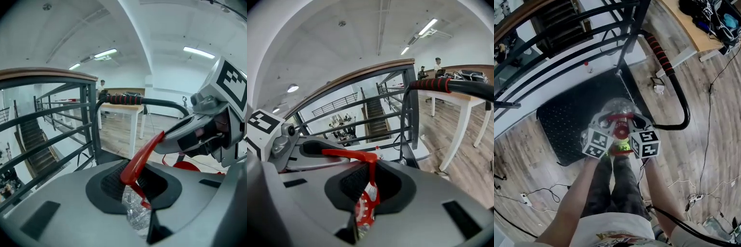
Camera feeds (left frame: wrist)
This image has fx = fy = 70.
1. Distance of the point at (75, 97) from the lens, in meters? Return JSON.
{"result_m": 5.02}
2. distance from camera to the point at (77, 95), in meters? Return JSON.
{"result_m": 5.19}
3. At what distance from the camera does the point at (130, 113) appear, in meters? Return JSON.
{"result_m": 0.69}
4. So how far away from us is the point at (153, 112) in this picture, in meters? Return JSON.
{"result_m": 3.99}
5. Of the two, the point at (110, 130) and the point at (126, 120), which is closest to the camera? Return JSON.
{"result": "point at (110, 130)"}
